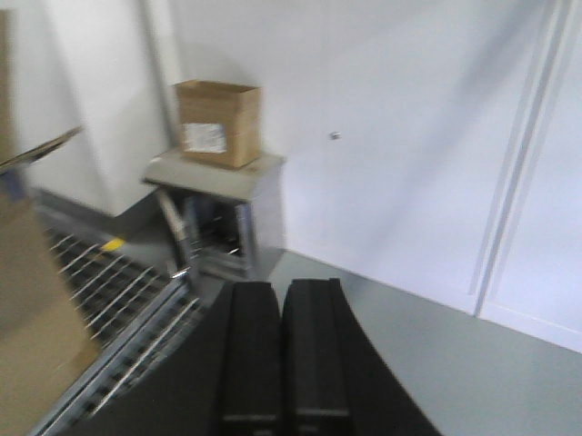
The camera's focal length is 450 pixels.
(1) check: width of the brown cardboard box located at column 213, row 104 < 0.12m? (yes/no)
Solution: no
